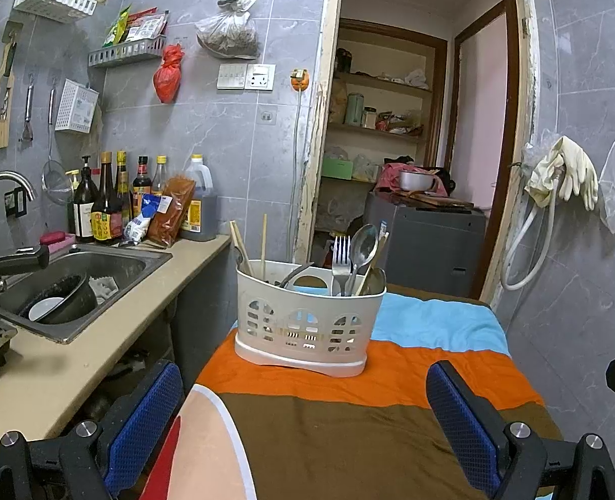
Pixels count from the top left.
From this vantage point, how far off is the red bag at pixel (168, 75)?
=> approx. 74.2 cm
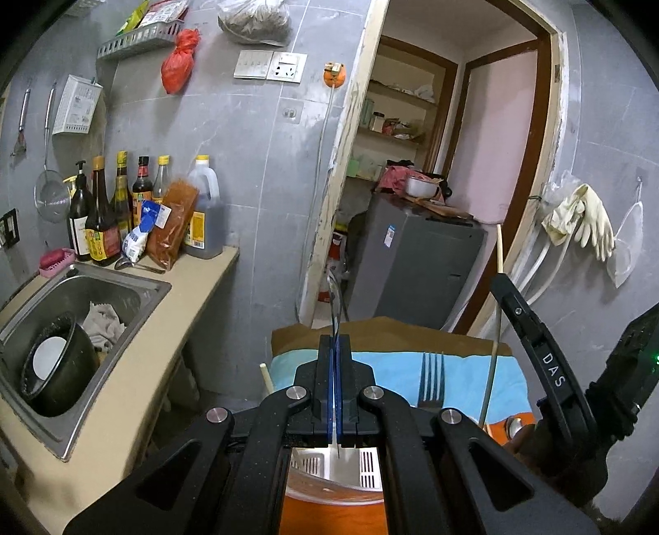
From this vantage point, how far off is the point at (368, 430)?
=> approx. 6.5 cm
